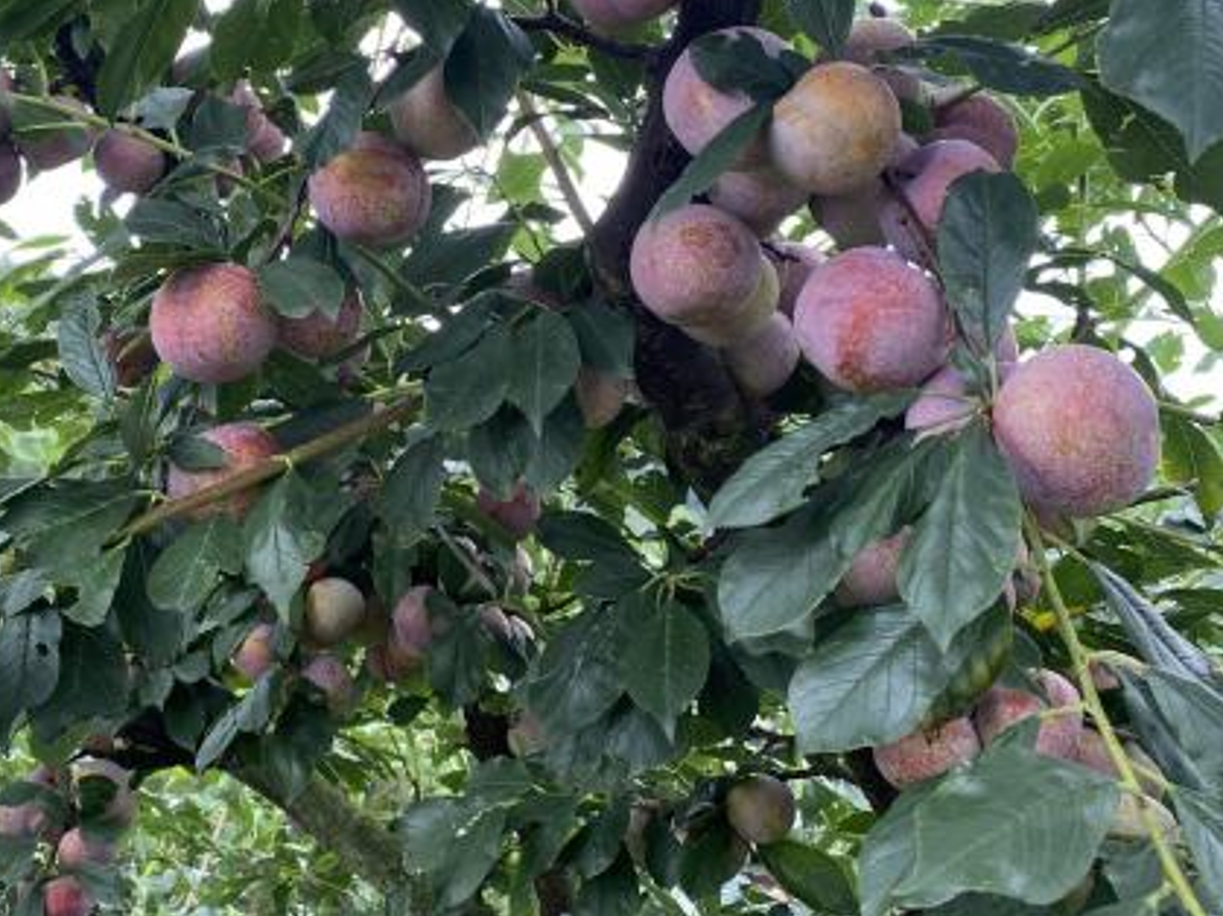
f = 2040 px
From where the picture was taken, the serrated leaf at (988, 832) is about 46 centimeters away.
